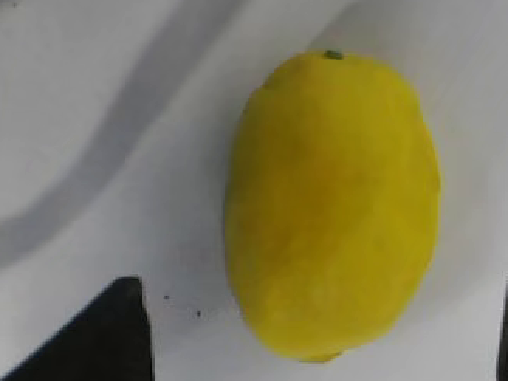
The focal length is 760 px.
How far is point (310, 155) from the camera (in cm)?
16.3
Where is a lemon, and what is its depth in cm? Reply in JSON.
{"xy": [332, 205], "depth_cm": 16.2}
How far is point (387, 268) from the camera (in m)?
0.169
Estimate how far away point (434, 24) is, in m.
0.203
